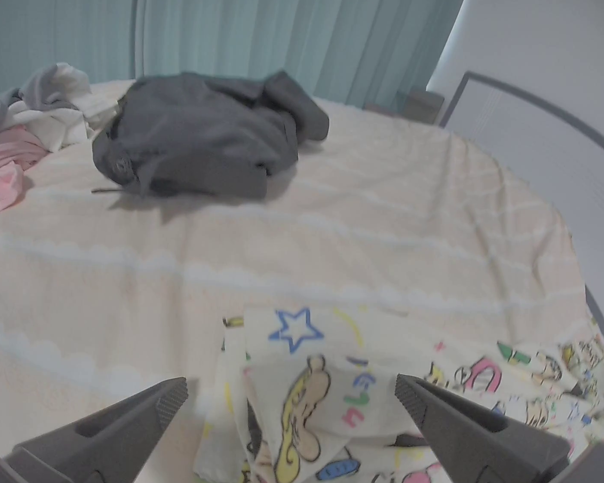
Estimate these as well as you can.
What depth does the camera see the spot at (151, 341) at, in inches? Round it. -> 4 in.
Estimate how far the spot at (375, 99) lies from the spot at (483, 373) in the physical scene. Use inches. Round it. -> 67 in.
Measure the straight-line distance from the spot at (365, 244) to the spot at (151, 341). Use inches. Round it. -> 7 in.
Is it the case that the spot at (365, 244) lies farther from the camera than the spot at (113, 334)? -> Yep.
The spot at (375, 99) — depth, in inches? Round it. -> 54 in.
